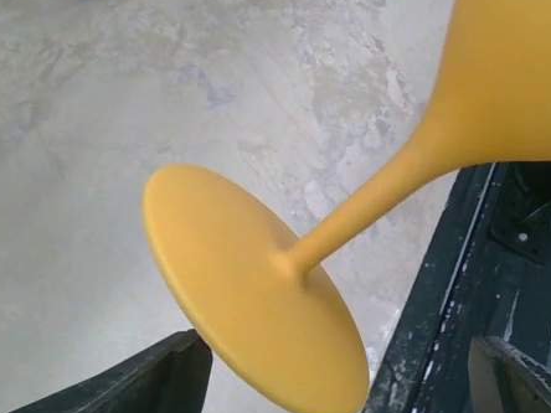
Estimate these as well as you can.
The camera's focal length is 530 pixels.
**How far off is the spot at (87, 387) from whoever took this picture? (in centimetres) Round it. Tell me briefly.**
I'd estimate 10 cm.

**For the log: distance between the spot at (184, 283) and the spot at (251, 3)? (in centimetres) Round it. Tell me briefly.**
Around 54 cm, point to point.

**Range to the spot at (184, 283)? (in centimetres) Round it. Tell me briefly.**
The depth is 10 cm.

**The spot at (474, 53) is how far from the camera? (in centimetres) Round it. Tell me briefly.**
The depth is 10 cm.

